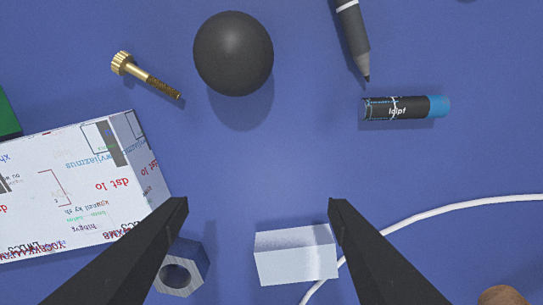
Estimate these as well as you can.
> How far is it from the block at (x=295, y=255) over to the bolt at (x=126, y=65)? A rough figure will do. Spell it out.
six inches
> what depth is the bolt at (x=126, y=65) at
A rough figure will do. Spell it out.
six inches
> Need depth of the battery at (x=404, y=108) from the camera. A rough figure will do. Spell it out.
six inches
> Which one is closer to the lens, the ball at (x=233, y=53) or the box at (x=76, y=186), in this image?
the ball
> I wonder if the nut at (x=178, y=275) is further away from the camera than the block at (x=295, y=255).
yes
